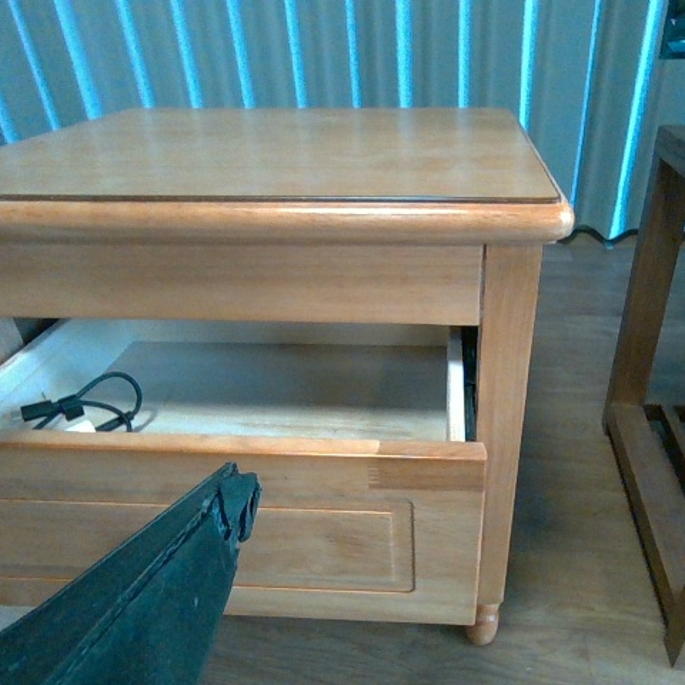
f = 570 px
The distance from the fingertips to the drawer @ <347, 414> is thirty-nine centimetres.
